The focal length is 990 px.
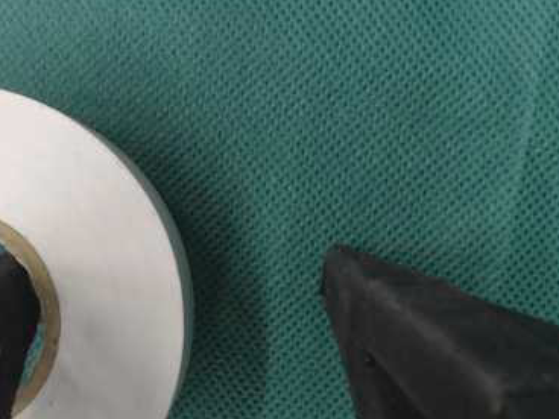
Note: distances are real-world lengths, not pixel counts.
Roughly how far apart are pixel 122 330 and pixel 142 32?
54 millimetres

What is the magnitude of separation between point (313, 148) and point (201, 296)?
0.03 m

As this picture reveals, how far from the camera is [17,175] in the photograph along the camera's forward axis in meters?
0.15

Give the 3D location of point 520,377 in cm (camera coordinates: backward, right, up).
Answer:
(-9.7, 2.3, -1.6)

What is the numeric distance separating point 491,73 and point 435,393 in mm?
77

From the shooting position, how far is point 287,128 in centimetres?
17.3

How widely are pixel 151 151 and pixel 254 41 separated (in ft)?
0.09

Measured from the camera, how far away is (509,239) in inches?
6.78

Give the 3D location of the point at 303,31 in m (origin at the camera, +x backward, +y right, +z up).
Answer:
(-0.173, 0.004, 0.031)

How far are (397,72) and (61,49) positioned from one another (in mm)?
59

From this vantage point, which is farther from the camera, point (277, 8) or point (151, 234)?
point (277, 8)

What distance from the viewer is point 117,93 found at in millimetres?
173

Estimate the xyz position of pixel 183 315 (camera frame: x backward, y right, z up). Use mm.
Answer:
(-152, -15, -16)

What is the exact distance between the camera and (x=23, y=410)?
15.1 cm

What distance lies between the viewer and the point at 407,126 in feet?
0.57

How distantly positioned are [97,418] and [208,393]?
26mm

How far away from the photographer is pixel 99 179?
15.2 centimetres

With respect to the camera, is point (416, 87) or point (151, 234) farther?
point (416, 87)

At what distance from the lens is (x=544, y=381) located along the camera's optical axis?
0.10 meters

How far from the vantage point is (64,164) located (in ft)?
0.50
